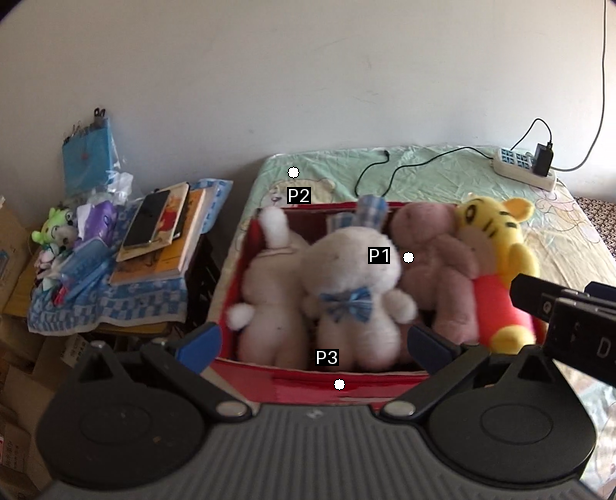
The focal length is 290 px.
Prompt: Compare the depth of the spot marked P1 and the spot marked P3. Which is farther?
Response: My answer is the spot marked P1.

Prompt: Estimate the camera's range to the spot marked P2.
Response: It's 62.3 centimeters away.

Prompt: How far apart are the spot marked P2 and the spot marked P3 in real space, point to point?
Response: My estimate is 51.6 centimeters.

